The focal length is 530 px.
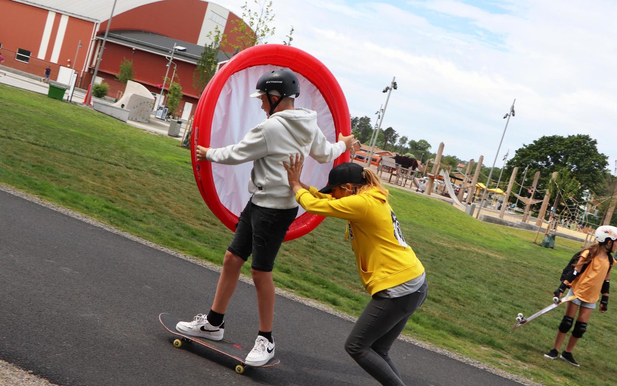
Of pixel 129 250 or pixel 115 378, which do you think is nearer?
pixel 115 378

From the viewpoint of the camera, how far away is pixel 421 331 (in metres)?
7.02

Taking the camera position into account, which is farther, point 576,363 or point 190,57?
point 190,57

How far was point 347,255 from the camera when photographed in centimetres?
1151

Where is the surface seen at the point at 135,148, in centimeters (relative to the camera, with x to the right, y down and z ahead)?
(-614, -157, 1894)

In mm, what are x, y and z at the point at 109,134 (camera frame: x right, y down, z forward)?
(-7783, -2277, 20859)

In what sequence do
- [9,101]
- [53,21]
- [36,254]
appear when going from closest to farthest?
[36,254], [9,101], [53,21]

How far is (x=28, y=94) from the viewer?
1109 inches

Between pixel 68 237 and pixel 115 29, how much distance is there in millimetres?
58254

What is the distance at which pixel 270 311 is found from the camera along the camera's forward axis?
435 cm

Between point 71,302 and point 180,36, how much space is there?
217 ft

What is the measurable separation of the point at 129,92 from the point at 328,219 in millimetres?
21699

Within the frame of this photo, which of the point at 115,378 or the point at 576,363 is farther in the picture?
the point at 576,363

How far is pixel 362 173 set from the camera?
3.93m

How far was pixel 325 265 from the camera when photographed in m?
10.0

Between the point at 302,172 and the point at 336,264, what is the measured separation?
4580 millimetres

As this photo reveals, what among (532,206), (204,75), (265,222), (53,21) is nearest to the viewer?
(265,222)

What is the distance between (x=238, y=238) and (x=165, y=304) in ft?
4.69

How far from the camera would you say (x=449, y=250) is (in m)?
16.8

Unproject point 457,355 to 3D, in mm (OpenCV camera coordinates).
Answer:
(1749, 1908, 6289)

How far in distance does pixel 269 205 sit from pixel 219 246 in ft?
16.2

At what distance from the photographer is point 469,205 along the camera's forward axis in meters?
34.2

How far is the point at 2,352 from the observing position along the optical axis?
3.50 m
